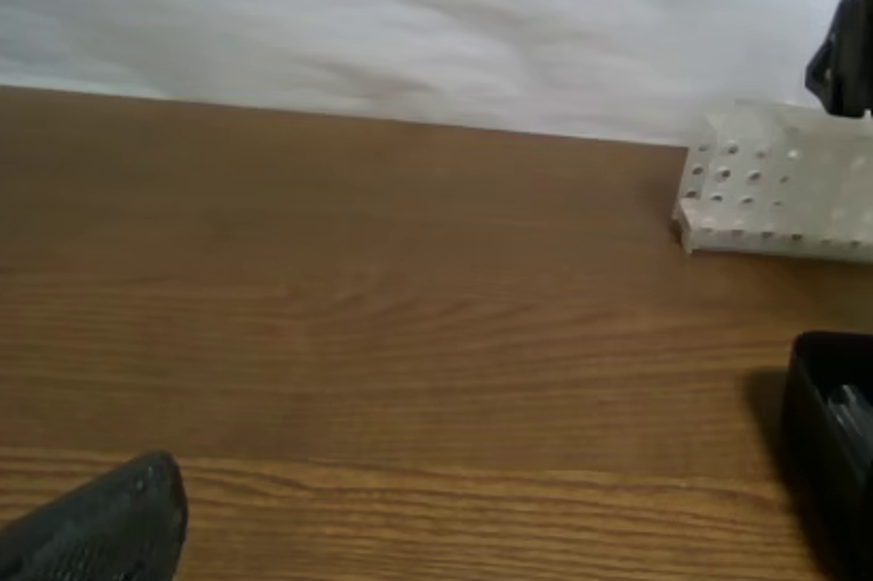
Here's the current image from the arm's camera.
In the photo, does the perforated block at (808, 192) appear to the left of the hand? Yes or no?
no

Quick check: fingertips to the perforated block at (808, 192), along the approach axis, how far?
0.37 m or so.

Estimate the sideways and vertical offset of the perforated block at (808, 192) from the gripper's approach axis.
It's 0.19 m right and 0.10 m down in the gripper's frame.

